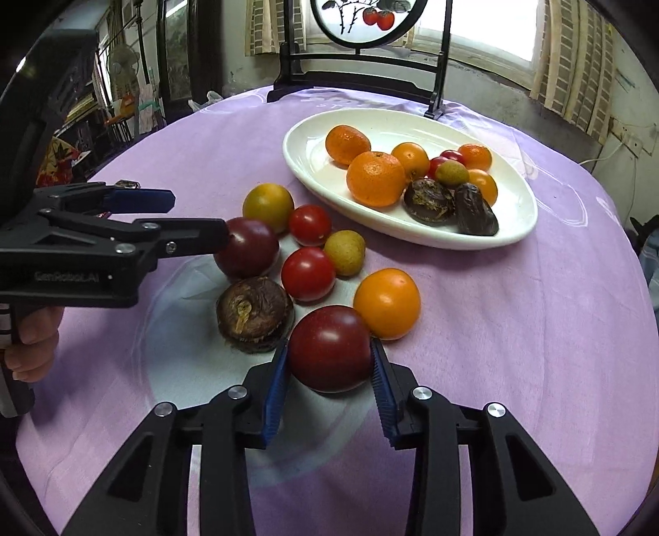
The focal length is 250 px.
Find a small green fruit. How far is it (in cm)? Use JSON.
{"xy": [344, 252], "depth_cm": 14.5}
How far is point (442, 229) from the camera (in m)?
0.18
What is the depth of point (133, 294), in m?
0.06
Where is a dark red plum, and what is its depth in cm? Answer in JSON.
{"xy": [329, 351], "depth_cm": 9.5}
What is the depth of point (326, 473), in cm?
9.1
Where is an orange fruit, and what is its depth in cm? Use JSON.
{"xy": [387, 304], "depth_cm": 11.6}
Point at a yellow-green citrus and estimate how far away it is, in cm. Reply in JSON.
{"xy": [268, 207], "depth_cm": 16.0}
